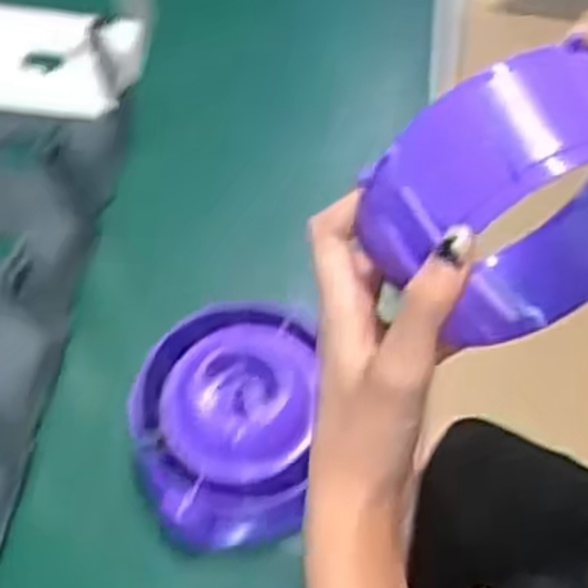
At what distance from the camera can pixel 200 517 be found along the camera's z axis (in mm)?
587

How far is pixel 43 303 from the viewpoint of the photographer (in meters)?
0.674

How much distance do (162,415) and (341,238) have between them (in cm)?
23.9

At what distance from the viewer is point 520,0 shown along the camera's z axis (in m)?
1.910

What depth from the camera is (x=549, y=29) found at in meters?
1.874

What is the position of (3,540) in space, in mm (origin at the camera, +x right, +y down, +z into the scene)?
(-176, 149, 617)

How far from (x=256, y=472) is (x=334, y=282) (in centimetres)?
21.1

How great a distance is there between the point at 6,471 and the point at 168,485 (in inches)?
4.16

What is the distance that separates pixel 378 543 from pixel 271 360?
244 millimetres

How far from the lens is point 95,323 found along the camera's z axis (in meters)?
0.720

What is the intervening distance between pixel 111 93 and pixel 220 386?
11.00 inches

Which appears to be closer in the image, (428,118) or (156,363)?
(428,118)

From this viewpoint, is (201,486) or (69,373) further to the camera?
(69,373)

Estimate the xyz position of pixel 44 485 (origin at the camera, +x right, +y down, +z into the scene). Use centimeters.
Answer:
(-16.2, 12.4, 66.1)

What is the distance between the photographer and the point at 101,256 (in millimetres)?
728

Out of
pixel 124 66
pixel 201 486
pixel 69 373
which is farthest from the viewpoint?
pixel 124 66

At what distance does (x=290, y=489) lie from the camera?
1.935 feet

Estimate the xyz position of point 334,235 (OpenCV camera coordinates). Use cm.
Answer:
(1.6, -2.4, 42.1)

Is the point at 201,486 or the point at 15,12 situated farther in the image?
the point at 15,12

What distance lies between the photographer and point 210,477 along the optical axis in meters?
0.591

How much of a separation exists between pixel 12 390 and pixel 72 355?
8.4 centimetres

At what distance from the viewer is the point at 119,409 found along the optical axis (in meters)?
0.723

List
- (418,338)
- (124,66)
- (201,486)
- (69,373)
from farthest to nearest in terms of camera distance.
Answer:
(124,66) → (69,373) → (201,486) → (418,338)
